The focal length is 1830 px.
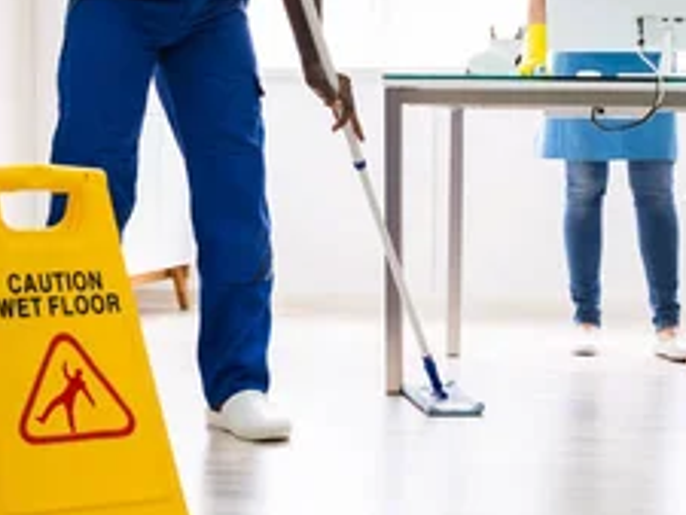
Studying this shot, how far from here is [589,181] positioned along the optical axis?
14.6ft

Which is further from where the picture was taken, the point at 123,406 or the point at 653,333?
the point at 653,333

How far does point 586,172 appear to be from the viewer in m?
4.45

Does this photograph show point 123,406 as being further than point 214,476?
No

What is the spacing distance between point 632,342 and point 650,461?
1.79 meters

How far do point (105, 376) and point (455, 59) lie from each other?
12.8ft

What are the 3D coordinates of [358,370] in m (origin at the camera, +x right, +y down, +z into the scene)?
(0.04, 0.26, 4.19)

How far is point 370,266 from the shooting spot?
5.75m

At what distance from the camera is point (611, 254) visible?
219 inches

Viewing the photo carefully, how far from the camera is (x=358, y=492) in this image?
275 cm

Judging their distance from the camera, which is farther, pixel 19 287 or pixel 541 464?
pixel 541 464

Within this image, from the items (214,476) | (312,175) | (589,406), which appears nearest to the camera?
(214,476)

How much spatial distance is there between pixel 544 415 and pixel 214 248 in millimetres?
771

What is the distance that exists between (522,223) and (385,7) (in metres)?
0.88

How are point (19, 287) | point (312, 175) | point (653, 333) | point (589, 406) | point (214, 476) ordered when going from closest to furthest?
1. point (19, 287)
2. point (214, 476)
3. point (589, 406)
4. point (653, 333)
5. point (312, 175)

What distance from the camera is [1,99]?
4.63m

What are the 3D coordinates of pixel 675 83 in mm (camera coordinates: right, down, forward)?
(631, -330, 3454)

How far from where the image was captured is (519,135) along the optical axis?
5565mm

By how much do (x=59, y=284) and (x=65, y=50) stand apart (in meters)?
1.00

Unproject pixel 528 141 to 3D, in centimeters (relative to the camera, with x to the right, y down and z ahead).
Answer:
(57, -35, 556)

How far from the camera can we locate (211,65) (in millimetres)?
3103

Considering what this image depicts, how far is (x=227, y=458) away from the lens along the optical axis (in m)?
3.04

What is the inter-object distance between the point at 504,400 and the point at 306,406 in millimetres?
416
